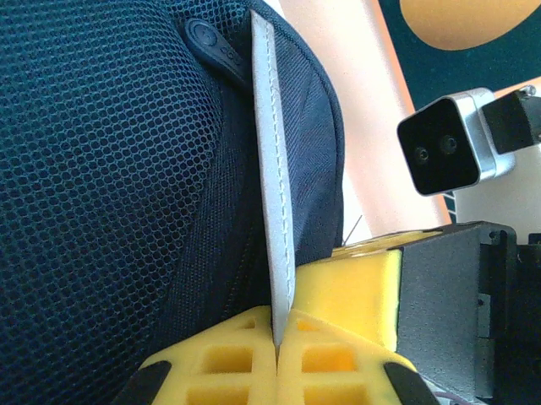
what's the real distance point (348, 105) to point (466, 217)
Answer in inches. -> 17.5
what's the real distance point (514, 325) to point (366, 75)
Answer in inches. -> 19.3
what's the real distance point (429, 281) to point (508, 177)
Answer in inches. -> 3.0
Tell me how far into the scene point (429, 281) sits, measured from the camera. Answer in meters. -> 0.112
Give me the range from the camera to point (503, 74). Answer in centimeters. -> 46.0
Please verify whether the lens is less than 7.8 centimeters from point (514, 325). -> no
